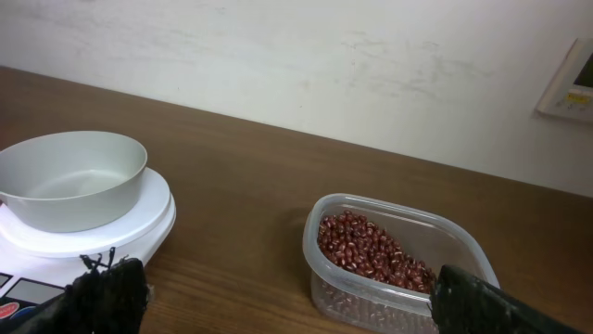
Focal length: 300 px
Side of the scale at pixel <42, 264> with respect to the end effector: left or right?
Left, as far as I can tell.

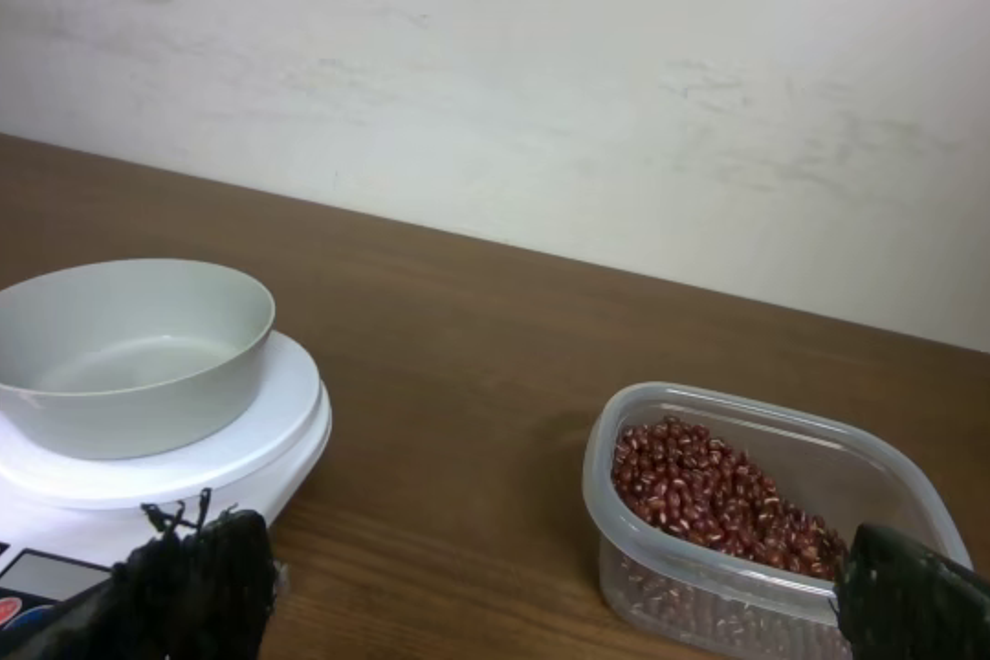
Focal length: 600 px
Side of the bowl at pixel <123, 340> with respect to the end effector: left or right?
Left, as far as I can tell.

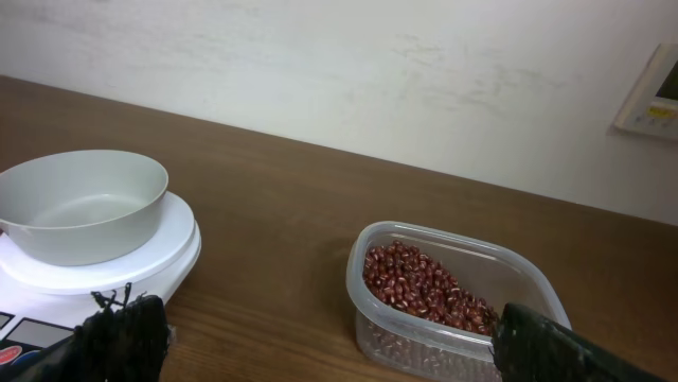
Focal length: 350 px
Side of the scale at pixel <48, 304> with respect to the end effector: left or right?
Left, as far as I can tell.

